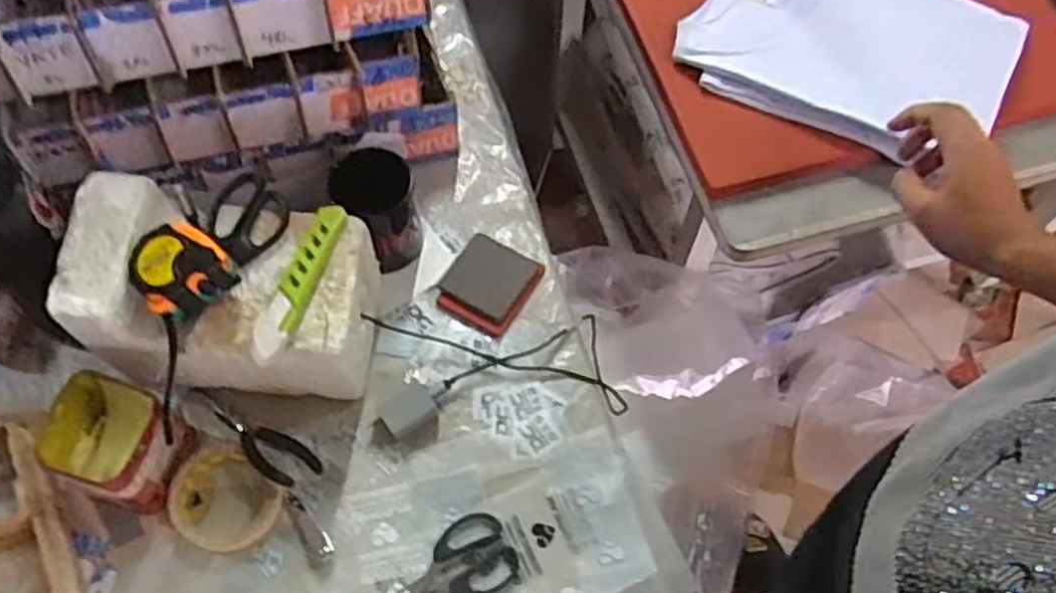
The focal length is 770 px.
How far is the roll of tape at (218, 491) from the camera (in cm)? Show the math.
Edge pixels: (180, 465), (262, 542)
Real span ≈ 10.0 cm
Span in the image = sqrt((262 - 180)^2 + (542 - 465)^2) = 112 px
Distance = focal length * real span / span in the image = 770 * 10.0 / 112 = 68.8 cm
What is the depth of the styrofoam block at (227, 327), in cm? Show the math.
Edge pixels: (56, 263), (375, 330)
Real span ≈ 29.3 cm
Span in the image = sqrt((375 - 56)^2 + (330 - 263)^2) = 326 px
Distance = focal length * real span / span in the image = 770 * 29.3 / 326 = 69.2 cm
